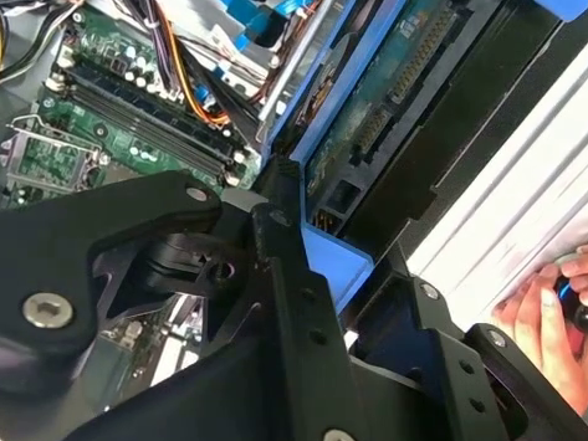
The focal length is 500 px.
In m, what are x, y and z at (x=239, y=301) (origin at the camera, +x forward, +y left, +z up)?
(0.099, 0.011, -0.016)

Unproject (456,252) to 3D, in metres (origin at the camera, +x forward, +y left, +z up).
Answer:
(0.464, -0.153, -0.031)

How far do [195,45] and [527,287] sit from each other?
0.367 m

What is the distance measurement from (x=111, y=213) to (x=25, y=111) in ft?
1.187

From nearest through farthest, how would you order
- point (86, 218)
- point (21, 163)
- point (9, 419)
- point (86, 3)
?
point (9, 419)
point (86, 218)
point (86, 3)
point (21, 163)

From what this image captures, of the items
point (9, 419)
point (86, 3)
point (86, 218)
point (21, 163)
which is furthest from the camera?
point (21, 163)

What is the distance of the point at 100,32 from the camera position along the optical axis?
1.194 ft

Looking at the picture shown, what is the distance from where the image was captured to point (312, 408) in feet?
0.214

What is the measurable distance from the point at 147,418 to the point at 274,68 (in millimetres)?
280

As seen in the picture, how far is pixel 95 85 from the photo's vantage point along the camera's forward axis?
36.0 cm

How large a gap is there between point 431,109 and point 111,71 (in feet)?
1.046

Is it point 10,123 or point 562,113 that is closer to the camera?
point 10,123

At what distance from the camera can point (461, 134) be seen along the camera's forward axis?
118 millimetres

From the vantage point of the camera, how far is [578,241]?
456mm

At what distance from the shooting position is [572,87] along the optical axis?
39.2 cm

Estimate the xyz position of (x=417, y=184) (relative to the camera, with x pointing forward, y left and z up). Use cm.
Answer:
(12.5, -3.1, 0.9)

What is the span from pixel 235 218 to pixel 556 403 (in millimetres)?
79

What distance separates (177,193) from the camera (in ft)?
0.342

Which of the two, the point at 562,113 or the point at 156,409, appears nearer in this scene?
the point at 156,409

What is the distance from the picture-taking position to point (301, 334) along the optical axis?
0.078m

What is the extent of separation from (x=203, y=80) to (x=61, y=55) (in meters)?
0.120

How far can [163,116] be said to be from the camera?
1.242ft

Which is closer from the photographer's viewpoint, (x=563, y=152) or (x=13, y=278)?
(x=13, y=278)
